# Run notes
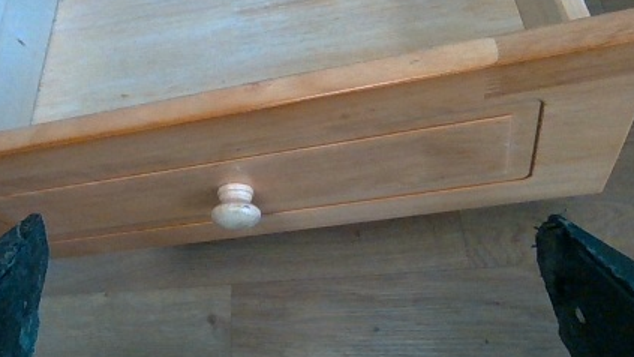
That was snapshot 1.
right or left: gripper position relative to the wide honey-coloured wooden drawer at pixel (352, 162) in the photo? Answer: Left.
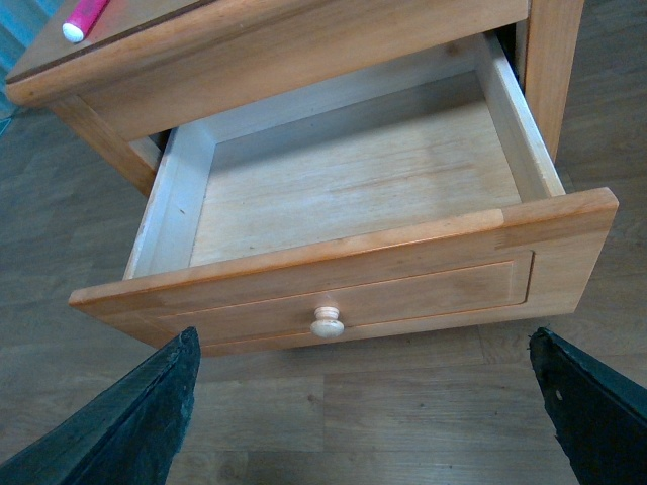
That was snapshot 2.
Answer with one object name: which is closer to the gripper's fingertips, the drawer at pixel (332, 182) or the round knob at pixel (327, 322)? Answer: The round knob.
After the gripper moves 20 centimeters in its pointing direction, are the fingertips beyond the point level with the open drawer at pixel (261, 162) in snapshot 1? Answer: Yes.
